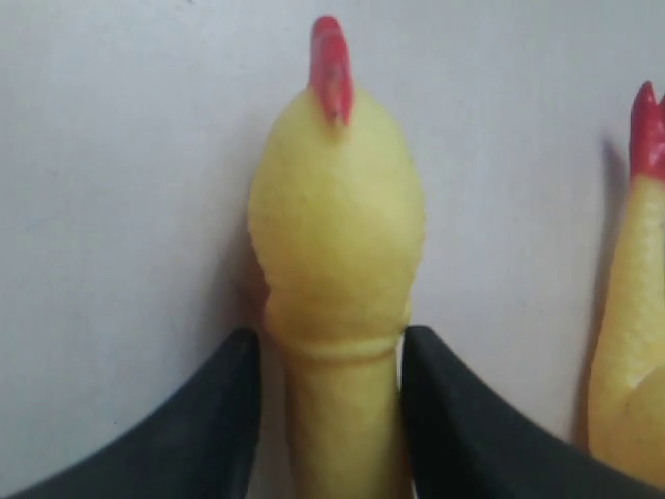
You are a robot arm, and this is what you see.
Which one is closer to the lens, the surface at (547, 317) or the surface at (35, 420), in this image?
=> The surface at (35, 420)
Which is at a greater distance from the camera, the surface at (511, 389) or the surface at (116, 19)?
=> The surface at (511, 389)
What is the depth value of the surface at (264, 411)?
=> About 13.1 cm
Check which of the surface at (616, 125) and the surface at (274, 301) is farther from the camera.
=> The surface at (616, 125)
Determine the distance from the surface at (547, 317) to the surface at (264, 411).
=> About 11.0 cm
